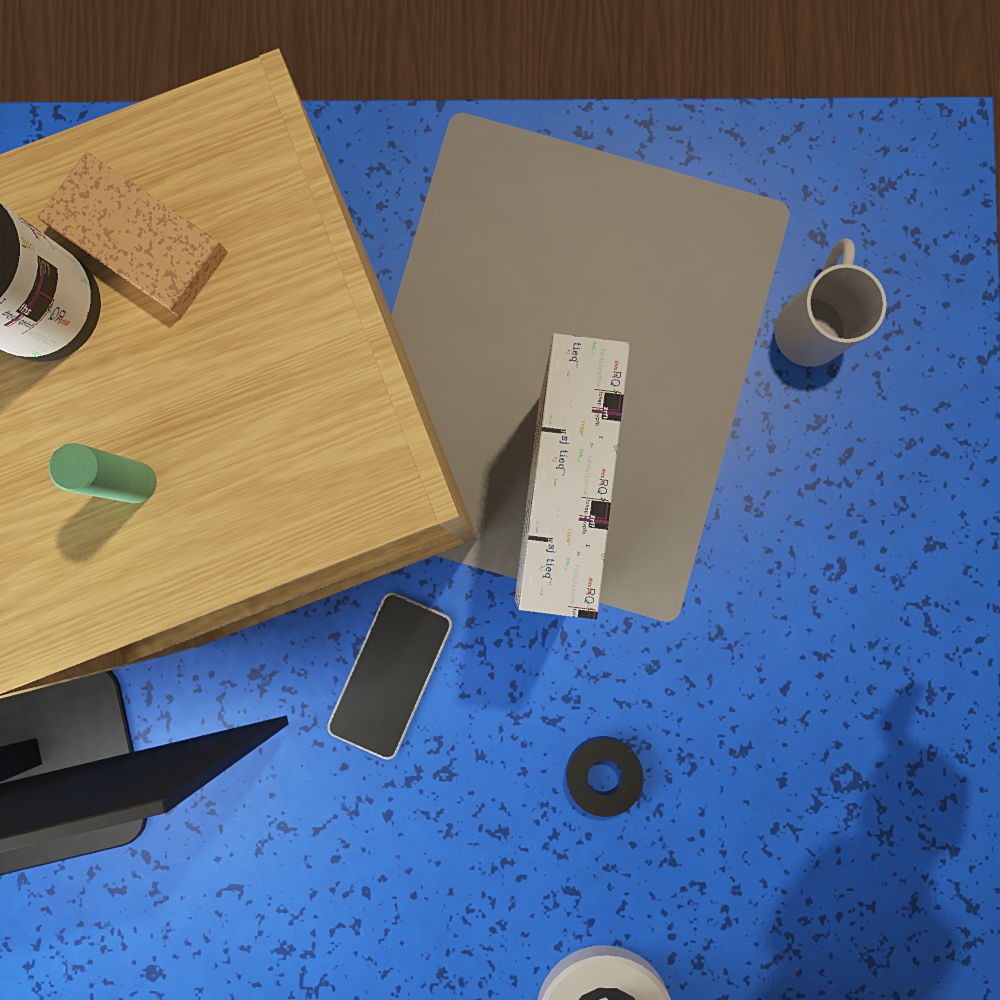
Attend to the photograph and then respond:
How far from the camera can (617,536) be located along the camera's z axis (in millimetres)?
1030

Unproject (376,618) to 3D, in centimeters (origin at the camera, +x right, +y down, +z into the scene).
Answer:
(-11.6, 11.1, 101.7)

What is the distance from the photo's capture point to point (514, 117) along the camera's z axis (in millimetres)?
1056

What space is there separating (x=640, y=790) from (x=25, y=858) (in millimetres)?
570

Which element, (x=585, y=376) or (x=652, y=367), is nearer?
(x=585, y=376)

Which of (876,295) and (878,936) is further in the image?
(878,936)

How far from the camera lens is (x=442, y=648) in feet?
3.34

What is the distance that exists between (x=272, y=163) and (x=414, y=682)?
0.55m

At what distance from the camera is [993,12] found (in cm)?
203.0

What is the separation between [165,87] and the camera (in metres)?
2.02

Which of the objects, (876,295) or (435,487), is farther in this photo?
(876,295)

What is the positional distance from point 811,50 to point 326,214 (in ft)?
5.65

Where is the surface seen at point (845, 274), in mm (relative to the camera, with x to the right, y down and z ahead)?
(302, -197, 951)

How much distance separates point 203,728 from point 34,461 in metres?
0.49

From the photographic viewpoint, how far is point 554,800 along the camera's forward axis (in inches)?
39.94

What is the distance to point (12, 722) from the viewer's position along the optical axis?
101.0cm

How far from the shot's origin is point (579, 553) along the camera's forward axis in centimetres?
74.7

